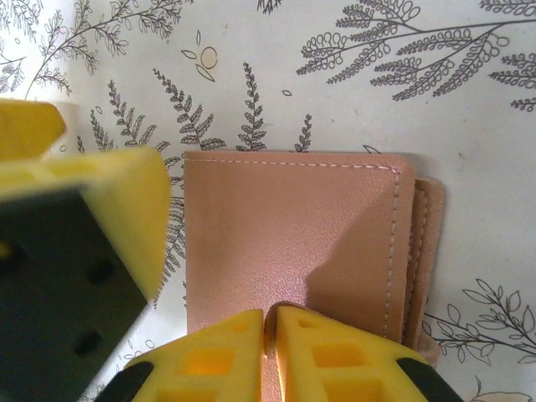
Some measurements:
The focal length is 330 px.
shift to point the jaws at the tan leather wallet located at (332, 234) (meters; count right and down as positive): 0.016, -0.025
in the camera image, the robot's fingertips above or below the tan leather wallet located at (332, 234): below
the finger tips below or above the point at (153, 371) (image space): above
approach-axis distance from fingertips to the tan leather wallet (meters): 0.009
